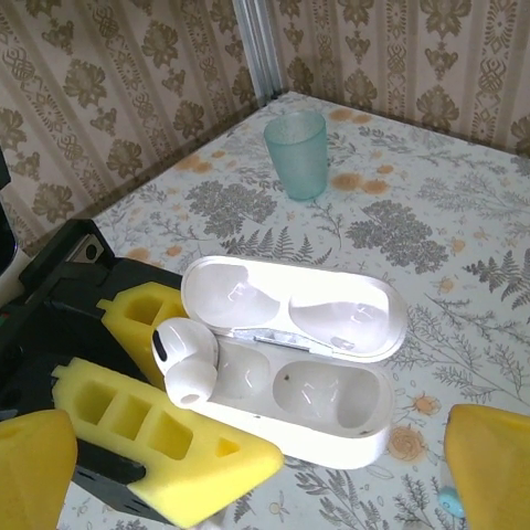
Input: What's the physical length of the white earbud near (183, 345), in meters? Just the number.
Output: 0.022
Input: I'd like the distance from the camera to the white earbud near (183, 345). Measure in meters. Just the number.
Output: 0.109
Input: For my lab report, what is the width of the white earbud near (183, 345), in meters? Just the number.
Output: 0.015
